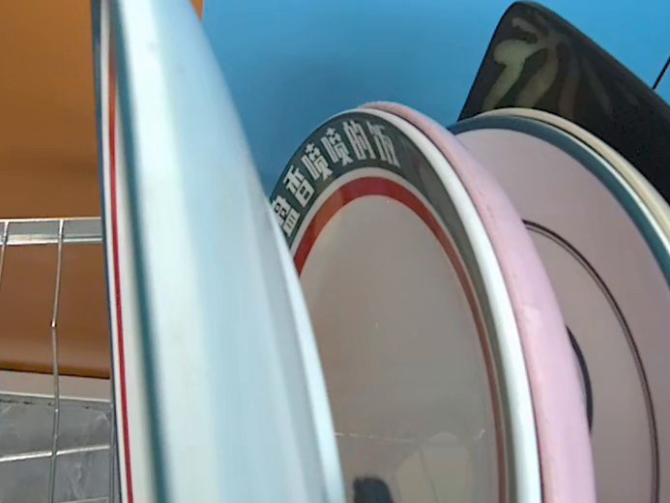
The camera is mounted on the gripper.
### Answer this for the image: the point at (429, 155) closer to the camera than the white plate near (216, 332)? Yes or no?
no

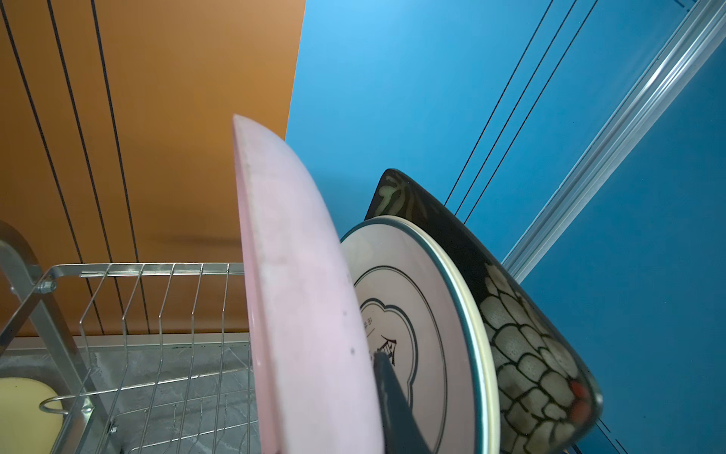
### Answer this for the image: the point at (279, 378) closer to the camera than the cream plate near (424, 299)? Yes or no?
yes

